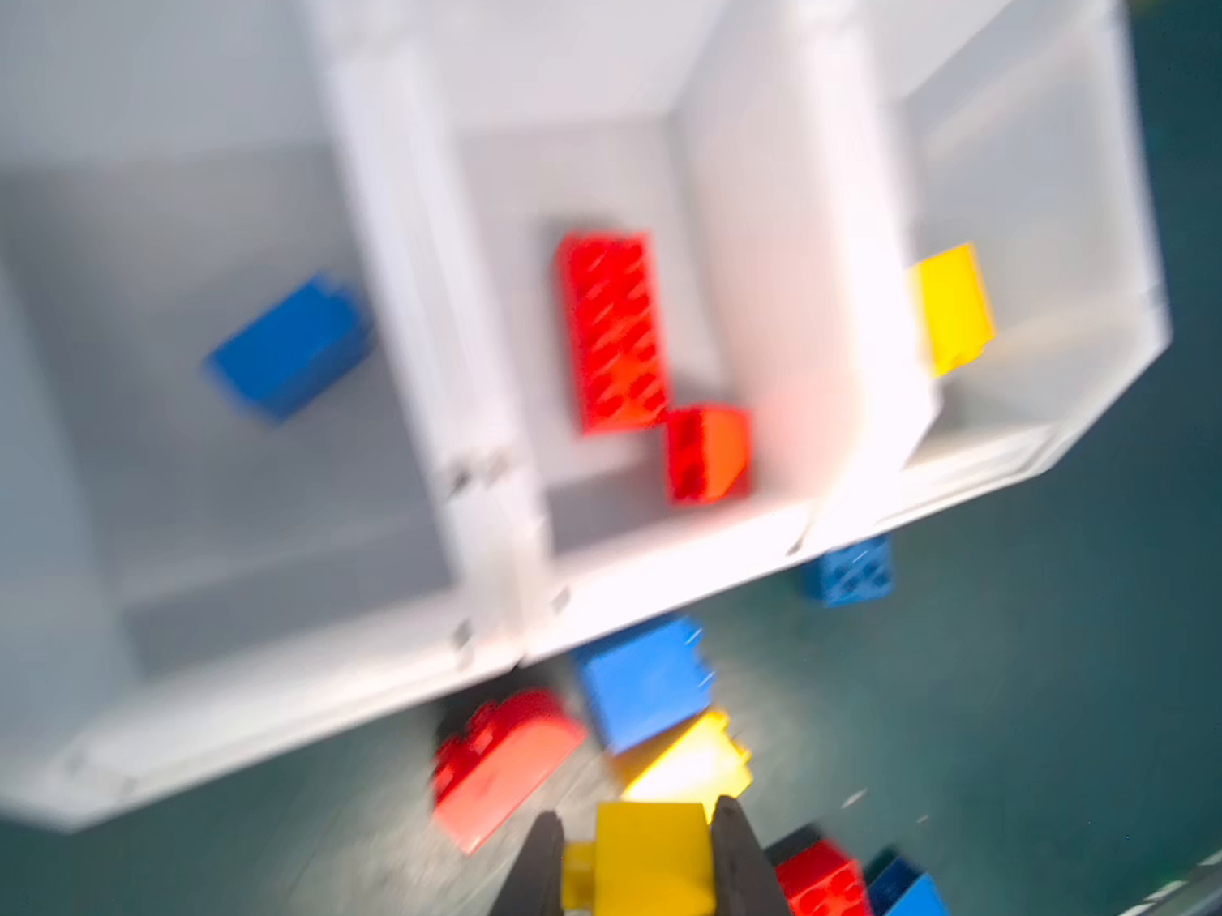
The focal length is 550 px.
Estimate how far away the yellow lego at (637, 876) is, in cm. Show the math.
True size: about 1.7 cm
Edges: (593, 876), (713, 876)
Size in pixels = 713 - 593 = 120 px
Depth = focal length * true size / size in pixels = 550 * 1.7 / 120 = 7.8 cm
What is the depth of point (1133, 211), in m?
0.191
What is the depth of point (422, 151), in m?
0.120
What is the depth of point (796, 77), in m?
0.150
